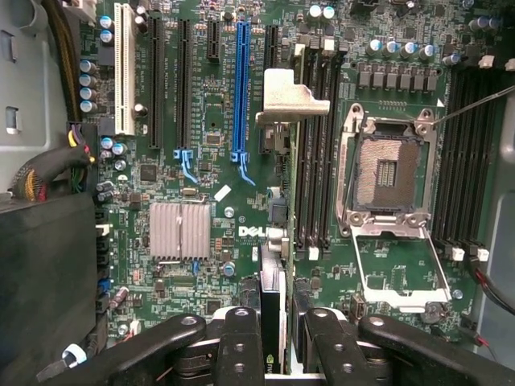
[request] Could you tell me whether the finned silver heatsink at (179, 225) would fit into a gap 20 mm wide?
Options: No | Yes
[reply] No
